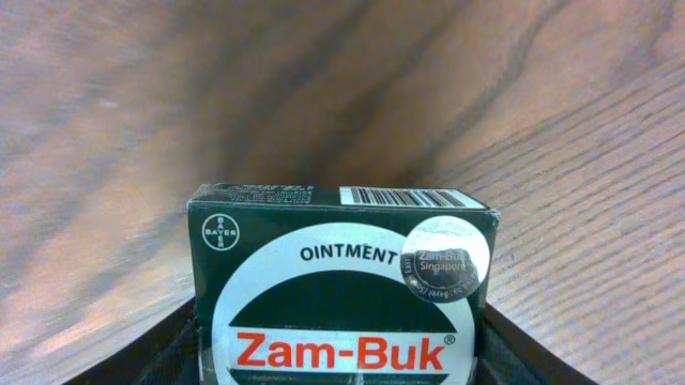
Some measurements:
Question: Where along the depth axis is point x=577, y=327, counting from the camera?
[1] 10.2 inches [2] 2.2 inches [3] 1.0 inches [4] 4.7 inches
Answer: 4

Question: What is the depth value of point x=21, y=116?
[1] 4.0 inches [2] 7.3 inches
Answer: 1

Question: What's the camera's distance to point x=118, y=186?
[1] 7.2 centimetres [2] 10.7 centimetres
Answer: 2

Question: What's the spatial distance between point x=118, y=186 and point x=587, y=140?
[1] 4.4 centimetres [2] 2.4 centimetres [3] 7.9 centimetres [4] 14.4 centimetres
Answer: 4

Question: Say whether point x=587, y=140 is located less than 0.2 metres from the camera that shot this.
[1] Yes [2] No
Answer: 1

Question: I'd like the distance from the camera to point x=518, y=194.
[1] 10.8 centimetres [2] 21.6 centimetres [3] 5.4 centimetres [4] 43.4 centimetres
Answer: 1

